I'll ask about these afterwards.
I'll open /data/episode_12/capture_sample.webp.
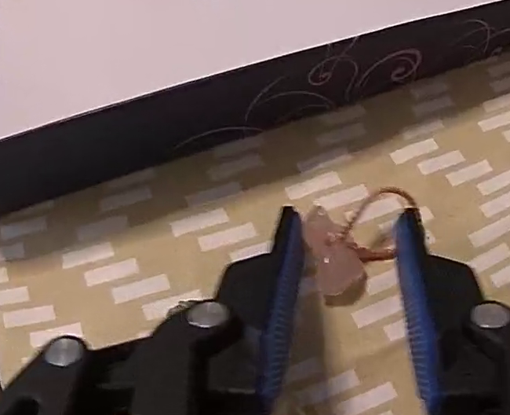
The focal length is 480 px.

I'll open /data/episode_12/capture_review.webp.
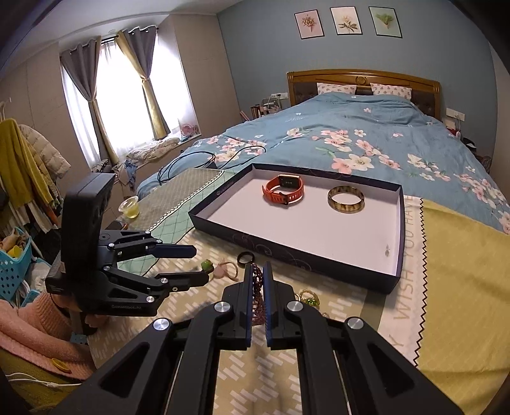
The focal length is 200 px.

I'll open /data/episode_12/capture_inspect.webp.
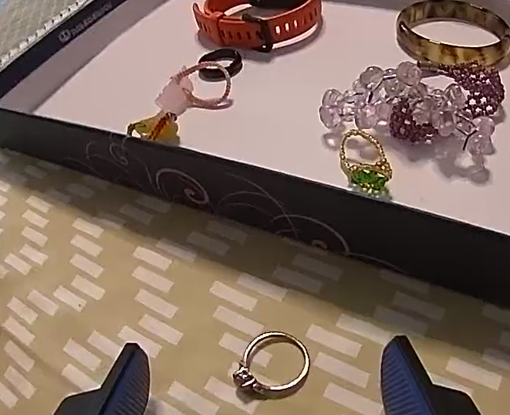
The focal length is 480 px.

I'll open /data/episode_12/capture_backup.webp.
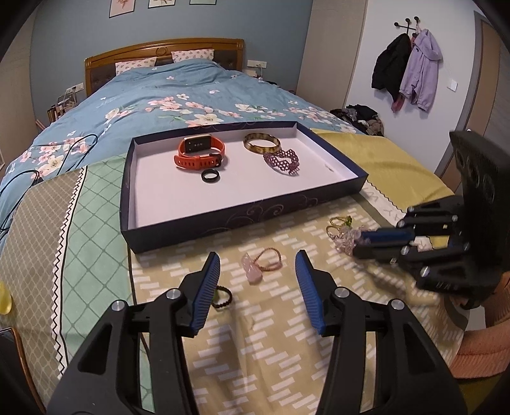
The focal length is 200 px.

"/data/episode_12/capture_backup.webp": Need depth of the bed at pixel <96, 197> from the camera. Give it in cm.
18.7 centimetres
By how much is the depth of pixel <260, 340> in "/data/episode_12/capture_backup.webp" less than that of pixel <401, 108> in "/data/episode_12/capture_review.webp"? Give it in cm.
100.5 centimetres
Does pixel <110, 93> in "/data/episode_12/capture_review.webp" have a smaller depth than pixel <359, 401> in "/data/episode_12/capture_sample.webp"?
No
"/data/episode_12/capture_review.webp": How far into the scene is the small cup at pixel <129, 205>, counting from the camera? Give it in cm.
38.4 centimetres
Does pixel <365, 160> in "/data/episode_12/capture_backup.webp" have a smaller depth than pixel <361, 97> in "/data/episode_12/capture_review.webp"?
Yes
